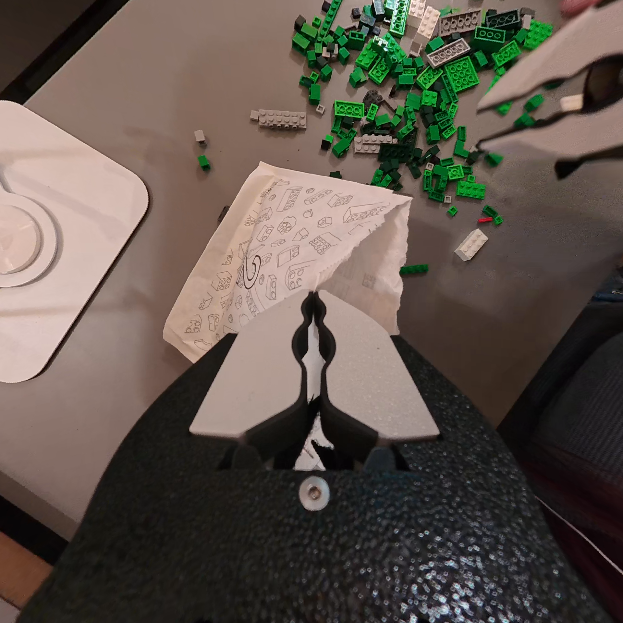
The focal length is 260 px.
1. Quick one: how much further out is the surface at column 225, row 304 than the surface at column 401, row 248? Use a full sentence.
Compared with the surface at column 401, row 248, the surface at column 225, row 304 is farther from the lens by 9.1cm.
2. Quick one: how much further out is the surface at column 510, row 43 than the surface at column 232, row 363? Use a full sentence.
Compared with the surface at column 232, row 363, the surface at column 510, row 43 is farther from the lens by 21.0cm.
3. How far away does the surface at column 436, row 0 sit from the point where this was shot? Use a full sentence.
The photo places the surface at column 436, row 0 at a depth of 29.2cm.
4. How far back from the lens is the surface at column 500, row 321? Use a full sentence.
The distance between the lens and the surface at column 500, row 321 is 29.7cm.
